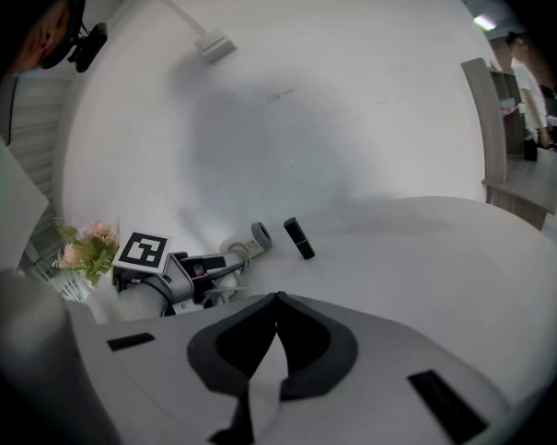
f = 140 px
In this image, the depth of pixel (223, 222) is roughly 17.5 inches.
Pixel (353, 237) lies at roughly 8.2 inches from the camera.
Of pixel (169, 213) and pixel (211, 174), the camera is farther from pixel (169, 213).
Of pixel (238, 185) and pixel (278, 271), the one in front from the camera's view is pixel (278, 271).
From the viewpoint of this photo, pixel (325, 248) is 8.8 inches away.
